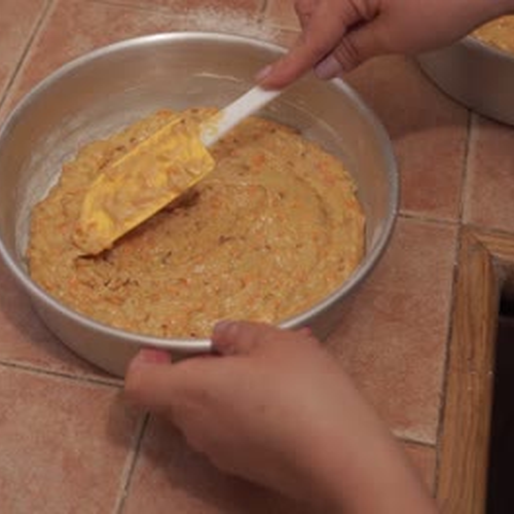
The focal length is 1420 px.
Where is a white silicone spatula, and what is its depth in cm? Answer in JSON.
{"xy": [156, 174], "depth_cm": 79.6}
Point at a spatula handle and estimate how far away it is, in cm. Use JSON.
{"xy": [236, 113], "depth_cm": 80.4}
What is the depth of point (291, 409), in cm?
64.3
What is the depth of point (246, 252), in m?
0.802
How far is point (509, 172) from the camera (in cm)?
87.6
